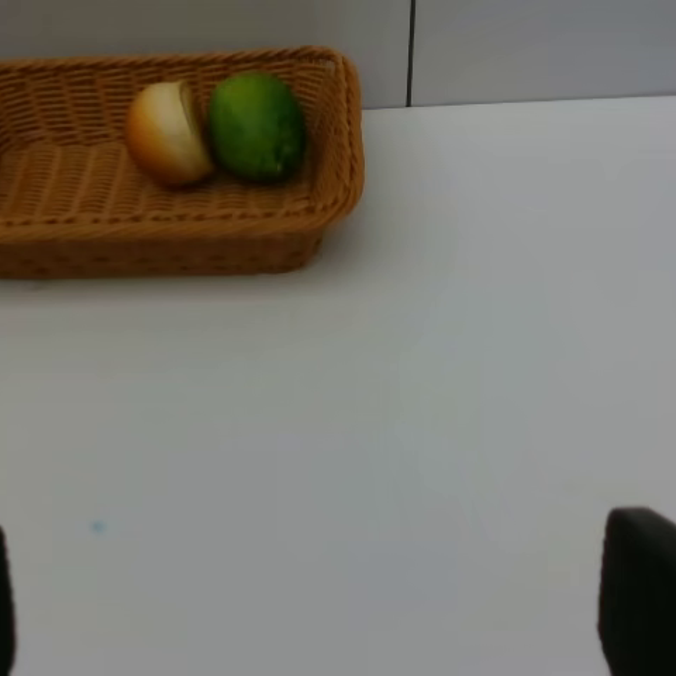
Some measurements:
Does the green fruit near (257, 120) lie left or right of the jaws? left
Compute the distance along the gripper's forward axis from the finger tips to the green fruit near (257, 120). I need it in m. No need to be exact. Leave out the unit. 0.44
